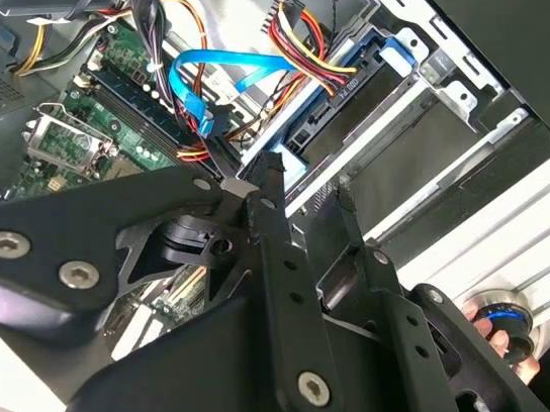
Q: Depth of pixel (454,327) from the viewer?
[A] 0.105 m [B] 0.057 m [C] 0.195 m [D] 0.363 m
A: A
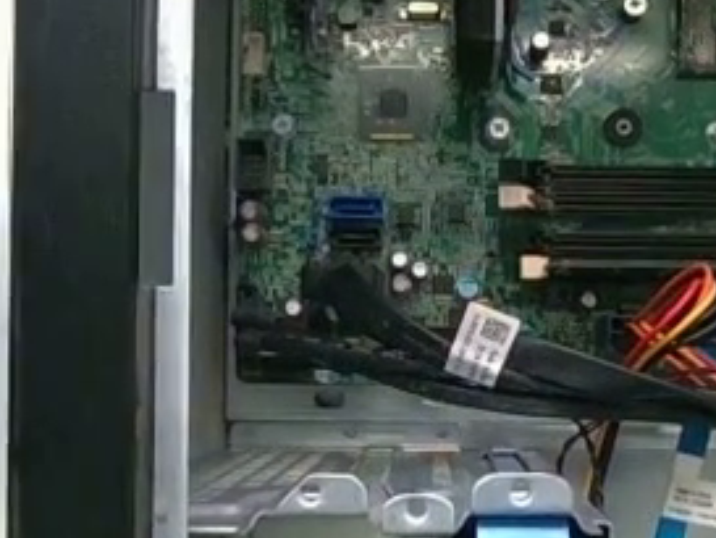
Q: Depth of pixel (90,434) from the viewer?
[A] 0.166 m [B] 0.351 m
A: A
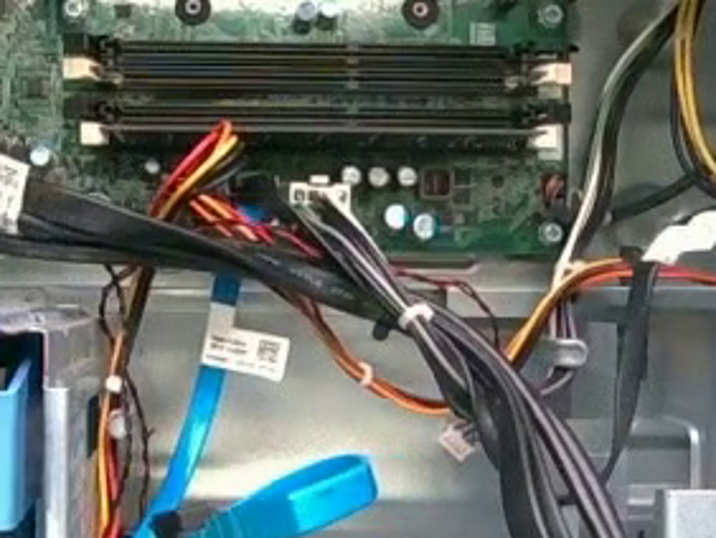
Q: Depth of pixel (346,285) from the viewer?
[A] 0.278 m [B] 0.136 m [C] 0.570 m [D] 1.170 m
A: A
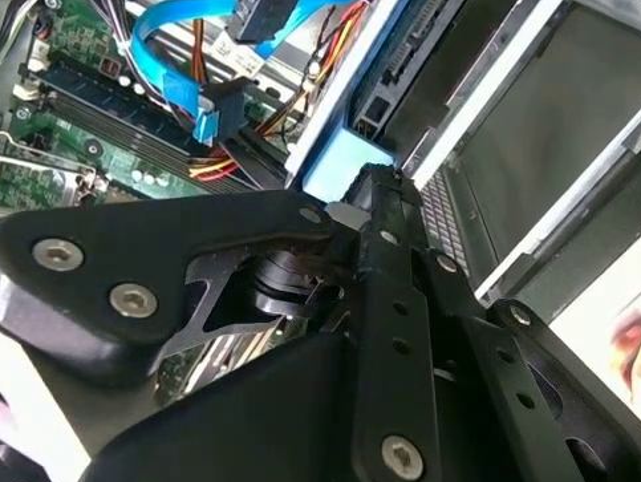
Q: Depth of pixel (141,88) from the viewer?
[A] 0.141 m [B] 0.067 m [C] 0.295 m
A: C
